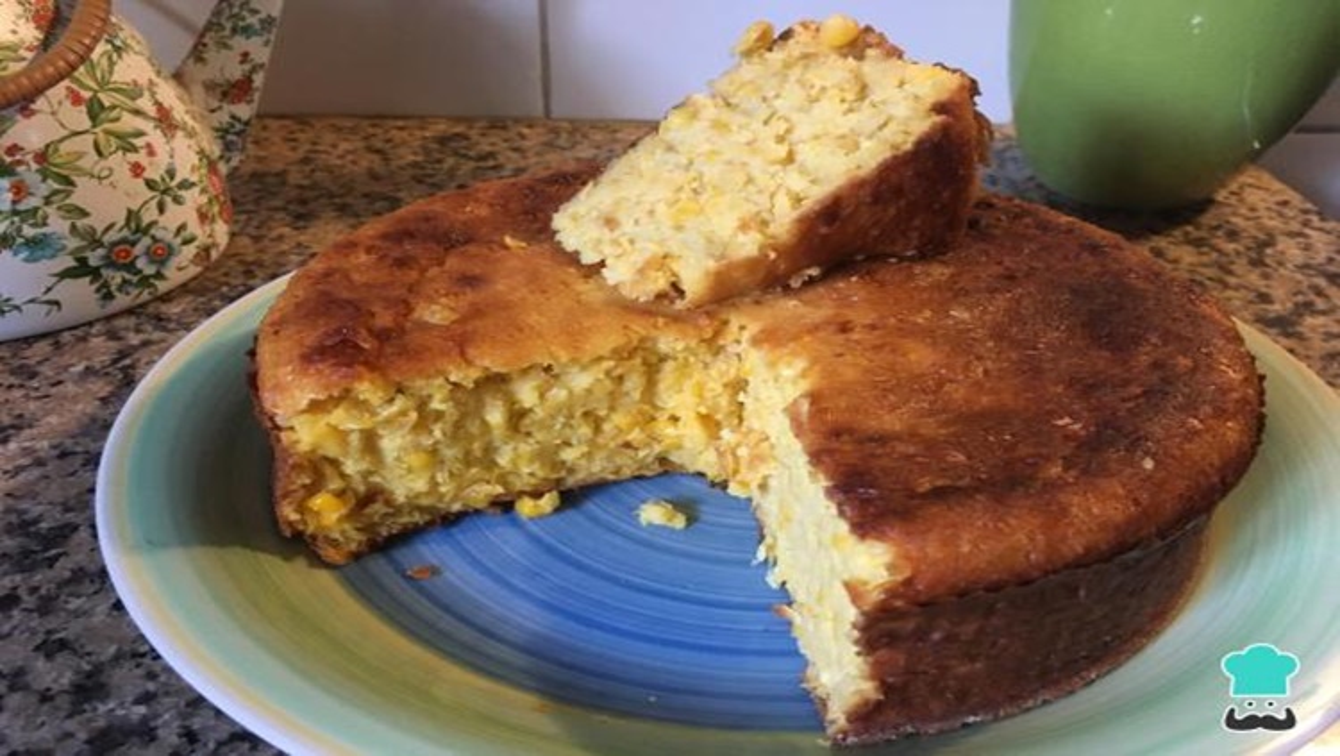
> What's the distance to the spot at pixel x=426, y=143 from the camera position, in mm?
~658 millimetres
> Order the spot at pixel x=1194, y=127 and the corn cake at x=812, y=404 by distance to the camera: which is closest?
The corn cake at x=812, y=404
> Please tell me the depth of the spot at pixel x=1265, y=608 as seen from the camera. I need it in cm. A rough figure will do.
~42 centimetres
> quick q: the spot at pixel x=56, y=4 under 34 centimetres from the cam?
No
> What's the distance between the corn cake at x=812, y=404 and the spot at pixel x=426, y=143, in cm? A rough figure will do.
~26 centimetres
